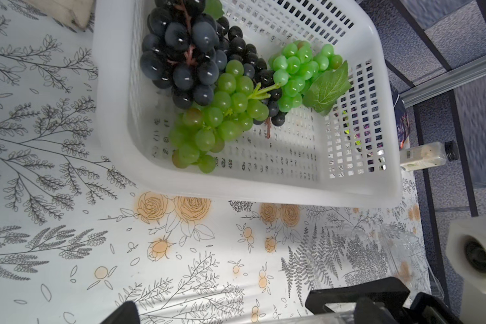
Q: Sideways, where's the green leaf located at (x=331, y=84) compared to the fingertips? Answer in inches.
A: Close to 4.9 inches right.
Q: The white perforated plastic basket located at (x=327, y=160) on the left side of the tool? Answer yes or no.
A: No.
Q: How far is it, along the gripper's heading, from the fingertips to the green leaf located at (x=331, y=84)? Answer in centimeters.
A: Looks like 27.8 centimeters.
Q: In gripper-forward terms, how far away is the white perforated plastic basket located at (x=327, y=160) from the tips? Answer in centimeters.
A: Roughly 27.5 centimeters.
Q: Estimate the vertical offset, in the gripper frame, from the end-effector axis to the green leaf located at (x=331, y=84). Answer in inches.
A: Shift 2.4 inches up.
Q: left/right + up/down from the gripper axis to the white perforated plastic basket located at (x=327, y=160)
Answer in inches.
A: You'd move 5.3 inches right and 1.7 inches down.
